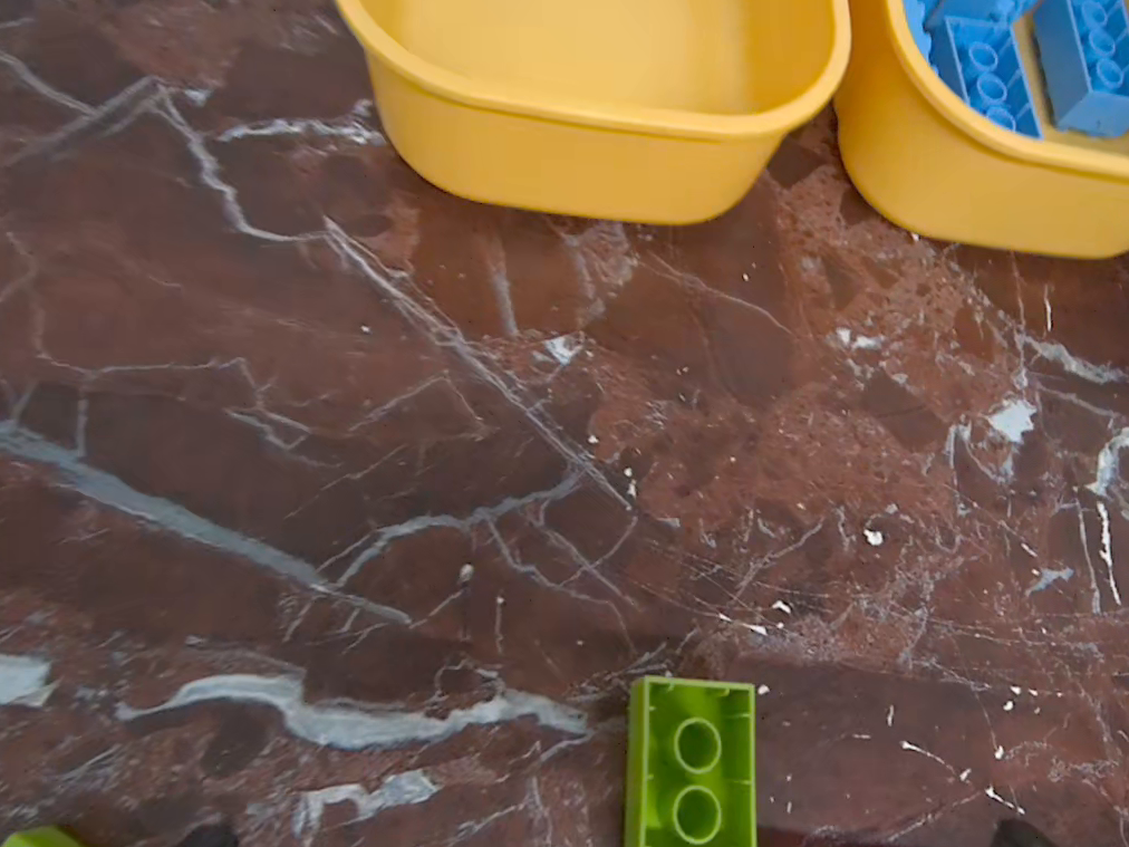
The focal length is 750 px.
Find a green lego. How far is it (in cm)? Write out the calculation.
Position in the image: (691, 779)
Endpoints: (625, 782), (755, 787)
Size in the image = √((755 - 625)² + (787 - 782)²) = 130 px
Actual size ≈ 3.6 cm
Depth = focal length · actual size / size in the image = 750 · 3.6 / 130 = 20.8 cm
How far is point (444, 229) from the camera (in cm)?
26.9
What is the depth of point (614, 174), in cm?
24.5
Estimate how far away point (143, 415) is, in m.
0.229
